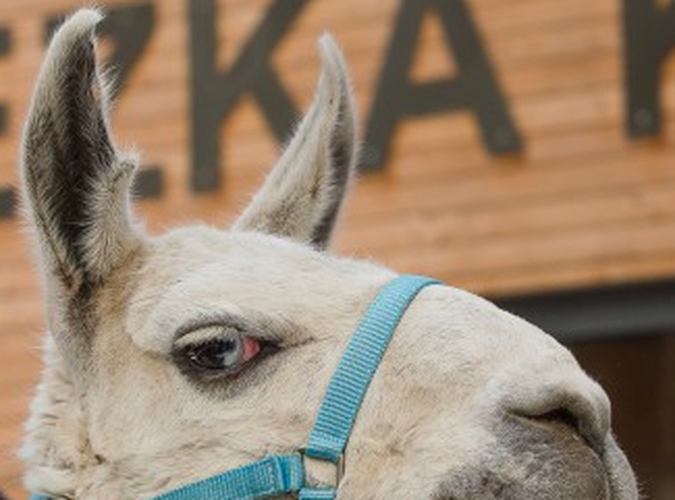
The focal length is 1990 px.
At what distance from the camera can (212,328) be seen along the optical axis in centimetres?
207

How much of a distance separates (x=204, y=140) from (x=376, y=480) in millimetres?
6279

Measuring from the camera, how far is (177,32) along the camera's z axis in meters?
8.35

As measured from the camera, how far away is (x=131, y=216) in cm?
216

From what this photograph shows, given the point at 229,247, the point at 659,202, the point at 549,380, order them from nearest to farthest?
the point at 549,380
the point at 229,247
the point at 659,202

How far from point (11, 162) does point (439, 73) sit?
2010 millimetres

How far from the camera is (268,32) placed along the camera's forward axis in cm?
811

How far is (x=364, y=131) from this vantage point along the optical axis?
25.5 feet

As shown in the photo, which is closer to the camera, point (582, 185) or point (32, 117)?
point (32, 117)

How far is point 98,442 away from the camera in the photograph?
82.8 inches

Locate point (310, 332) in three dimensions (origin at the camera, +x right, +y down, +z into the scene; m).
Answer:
(-0.03, 0.09, 2.06)

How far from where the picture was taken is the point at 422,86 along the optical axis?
25.5 feet

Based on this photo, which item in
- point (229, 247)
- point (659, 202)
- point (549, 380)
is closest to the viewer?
point (549, 380)

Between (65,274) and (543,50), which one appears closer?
(65,274)

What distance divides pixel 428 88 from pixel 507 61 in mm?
332

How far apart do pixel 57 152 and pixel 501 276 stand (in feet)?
18.1

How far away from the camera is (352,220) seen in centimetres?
785

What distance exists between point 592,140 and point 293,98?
129 centimetres

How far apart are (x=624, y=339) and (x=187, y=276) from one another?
18.0 ft

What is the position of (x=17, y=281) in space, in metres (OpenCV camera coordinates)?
(-1.36, 0.13, 8.44)

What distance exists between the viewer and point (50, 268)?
6.97 feet

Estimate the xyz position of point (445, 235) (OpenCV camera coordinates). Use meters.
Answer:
(0.41, -0.06, 7.66)
